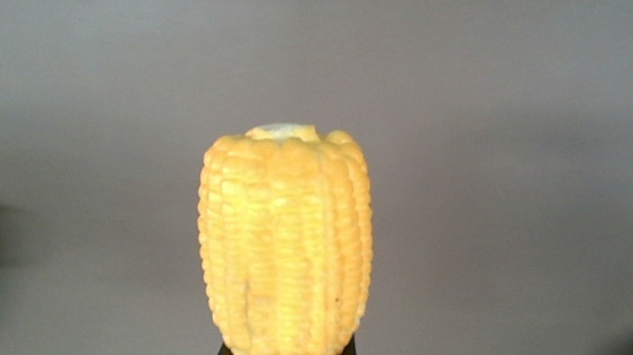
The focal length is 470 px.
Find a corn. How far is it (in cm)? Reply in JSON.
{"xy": [285, 189], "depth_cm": 12.0}
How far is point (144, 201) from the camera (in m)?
0.488
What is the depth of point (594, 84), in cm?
42.2
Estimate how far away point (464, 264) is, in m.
0.481
